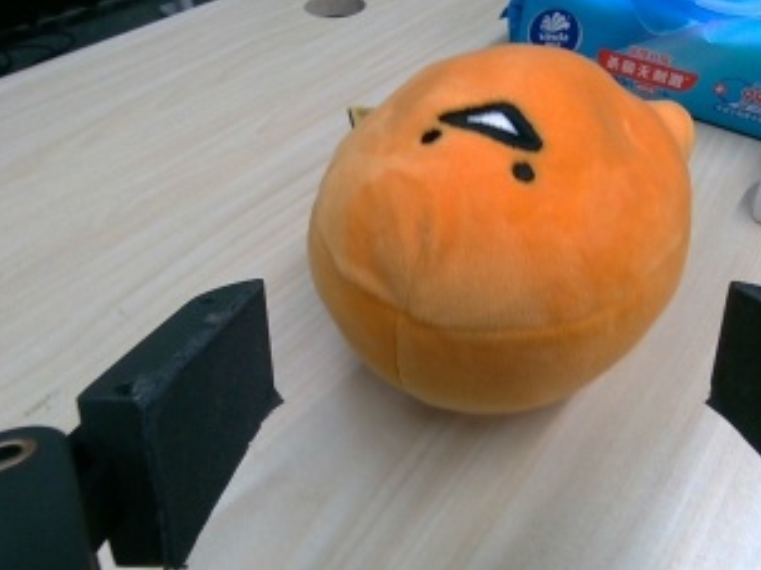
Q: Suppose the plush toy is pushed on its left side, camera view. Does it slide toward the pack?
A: yes
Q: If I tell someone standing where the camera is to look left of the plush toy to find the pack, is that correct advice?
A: no
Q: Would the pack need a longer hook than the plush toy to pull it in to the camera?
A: yes
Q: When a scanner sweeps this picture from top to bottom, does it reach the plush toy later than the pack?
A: yes
